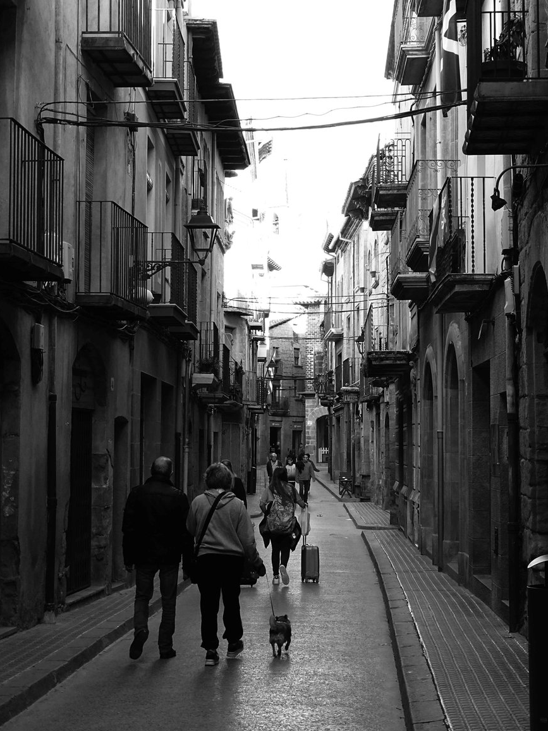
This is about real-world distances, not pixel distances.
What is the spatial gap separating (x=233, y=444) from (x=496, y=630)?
31.9m

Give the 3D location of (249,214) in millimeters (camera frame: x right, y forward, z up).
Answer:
(-1300, 55562, 7949)

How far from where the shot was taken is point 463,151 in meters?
9.71

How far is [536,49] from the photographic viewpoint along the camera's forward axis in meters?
8.84

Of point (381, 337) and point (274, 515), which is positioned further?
point (381, 337)

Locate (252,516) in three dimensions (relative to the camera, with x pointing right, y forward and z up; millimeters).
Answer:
(-579, 28395, -4078)

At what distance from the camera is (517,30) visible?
9.30m

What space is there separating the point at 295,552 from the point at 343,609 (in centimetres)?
735

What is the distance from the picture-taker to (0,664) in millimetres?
8564

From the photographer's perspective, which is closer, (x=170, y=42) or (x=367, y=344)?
(x=170, y=42)

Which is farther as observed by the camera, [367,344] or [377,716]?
[367,344]

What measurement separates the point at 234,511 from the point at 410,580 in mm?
5940

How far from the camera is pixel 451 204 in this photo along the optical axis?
45.8 feet

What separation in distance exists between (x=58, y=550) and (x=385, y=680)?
452 cm

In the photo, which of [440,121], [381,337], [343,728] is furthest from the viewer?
[381,337]

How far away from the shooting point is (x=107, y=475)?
14126 mm

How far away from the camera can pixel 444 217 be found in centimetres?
1462

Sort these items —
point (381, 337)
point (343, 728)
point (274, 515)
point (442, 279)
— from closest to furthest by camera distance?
1. point (343, 728)
2. point (442, 279)
3. point (274, 515)
4. point (381, 337)

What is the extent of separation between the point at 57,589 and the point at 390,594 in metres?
4.04

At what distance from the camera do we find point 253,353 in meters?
57.3

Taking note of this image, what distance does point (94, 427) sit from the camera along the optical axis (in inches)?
557

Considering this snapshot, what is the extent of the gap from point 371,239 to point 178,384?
20.9 metres

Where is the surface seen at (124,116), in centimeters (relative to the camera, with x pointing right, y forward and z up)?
(-210, 1487, 351)
